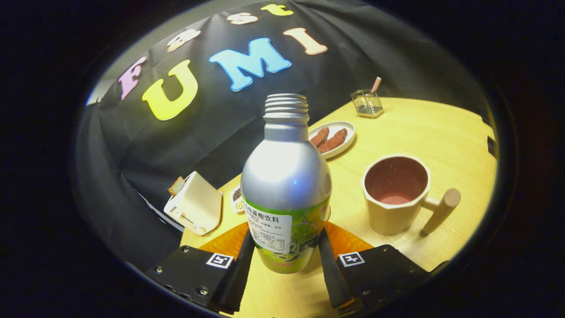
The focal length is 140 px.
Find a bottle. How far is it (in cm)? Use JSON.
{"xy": [285, 175], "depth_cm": 7.6}
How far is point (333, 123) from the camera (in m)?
0.511
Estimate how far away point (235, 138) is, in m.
0.587
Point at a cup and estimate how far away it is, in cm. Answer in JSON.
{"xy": [389, 188], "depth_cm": 17.5}
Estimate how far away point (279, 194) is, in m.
0.075
